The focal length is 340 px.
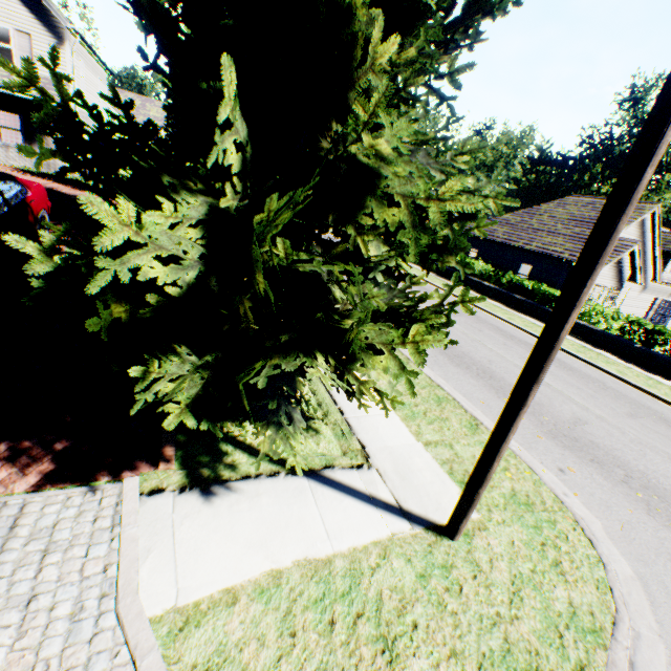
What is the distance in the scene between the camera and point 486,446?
154 inches

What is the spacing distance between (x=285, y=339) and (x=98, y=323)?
1577 millimetres

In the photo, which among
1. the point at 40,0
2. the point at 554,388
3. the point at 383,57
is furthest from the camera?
the point at 40,0

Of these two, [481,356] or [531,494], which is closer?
[531,494]

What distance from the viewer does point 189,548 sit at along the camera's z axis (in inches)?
140

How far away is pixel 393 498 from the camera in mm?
4801

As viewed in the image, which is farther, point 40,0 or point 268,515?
point 40,0

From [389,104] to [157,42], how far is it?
2.30 meters

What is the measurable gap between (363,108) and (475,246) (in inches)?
1074

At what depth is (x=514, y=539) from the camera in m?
4.62

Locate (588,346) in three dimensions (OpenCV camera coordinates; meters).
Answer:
(11.86, 0.52, 15.72)

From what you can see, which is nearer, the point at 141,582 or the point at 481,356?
the point at 141,582

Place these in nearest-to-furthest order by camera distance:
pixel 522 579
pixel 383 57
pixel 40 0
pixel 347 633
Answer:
pixel 383 57
pixel 347 633
pixel 522 579
pixel 40 0

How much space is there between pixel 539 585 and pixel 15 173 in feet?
69.8

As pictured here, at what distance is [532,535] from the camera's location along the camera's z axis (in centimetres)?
475

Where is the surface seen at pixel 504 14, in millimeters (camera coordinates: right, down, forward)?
(1758, -3336, 3482)

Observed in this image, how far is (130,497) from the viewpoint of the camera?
13.0 feet

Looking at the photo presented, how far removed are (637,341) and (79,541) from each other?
802 inches

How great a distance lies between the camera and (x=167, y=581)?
3.24 metres

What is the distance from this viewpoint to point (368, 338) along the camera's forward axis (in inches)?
160

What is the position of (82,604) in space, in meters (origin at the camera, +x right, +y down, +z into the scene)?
(-2.25, 2.39, 2.98)

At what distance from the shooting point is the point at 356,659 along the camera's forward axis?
9.89ft

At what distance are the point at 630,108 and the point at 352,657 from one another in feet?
314
